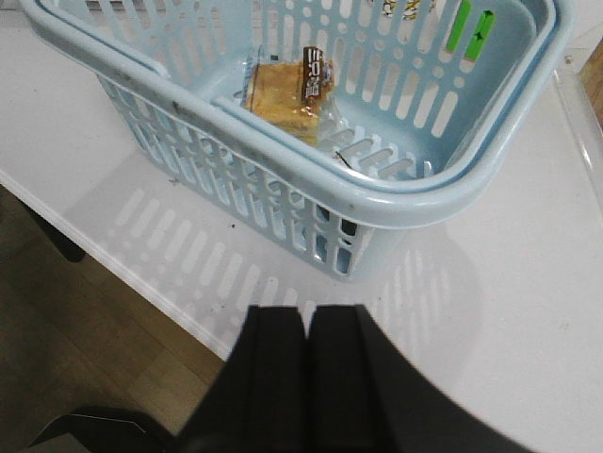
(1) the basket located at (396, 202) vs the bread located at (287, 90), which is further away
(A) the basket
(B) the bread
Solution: (B)
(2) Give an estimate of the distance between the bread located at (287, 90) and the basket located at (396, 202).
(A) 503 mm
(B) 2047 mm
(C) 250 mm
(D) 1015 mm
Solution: (C)
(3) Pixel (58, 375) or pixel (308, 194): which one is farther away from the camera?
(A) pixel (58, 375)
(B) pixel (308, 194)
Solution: (A)
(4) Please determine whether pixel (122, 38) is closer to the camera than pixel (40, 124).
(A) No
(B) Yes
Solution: (B)
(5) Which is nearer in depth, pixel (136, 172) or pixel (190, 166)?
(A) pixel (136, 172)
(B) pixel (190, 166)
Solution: (B)
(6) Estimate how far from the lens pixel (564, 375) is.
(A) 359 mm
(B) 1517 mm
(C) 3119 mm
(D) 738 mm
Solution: (A)
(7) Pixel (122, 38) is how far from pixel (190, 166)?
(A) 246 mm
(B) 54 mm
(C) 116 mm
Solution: (C)
